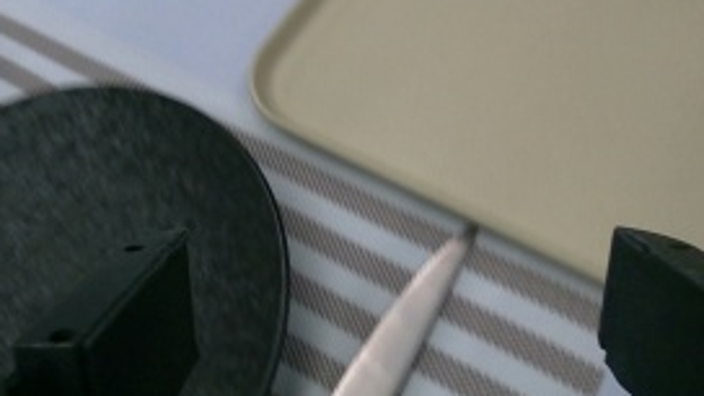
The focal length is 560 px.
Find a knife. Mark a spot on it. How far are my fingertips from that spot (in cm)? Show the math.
Where the fingertips would meet: pixel (402, 257), depth ≈ 11.4 cm
Knife: pixel (376, 376), depth ≈ 21.3 cm
Forward = object depth - fingertip depth = 21.3 - 11.4 = 9.9 cm
Right of the fingertips ≈ -0.1 cm
Down from the fingertips ≈ 5.2 cm
Straight-line distance = sqrt(forward^2 + right^2 + down^2) = sqrt(9.9^2 + (-0.1)^2 + 5.2^2) = 11.2 cm
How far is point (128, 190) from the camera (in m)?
0.253
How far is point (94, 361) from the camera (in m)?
0.066
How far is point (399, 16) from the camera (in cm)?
28.1
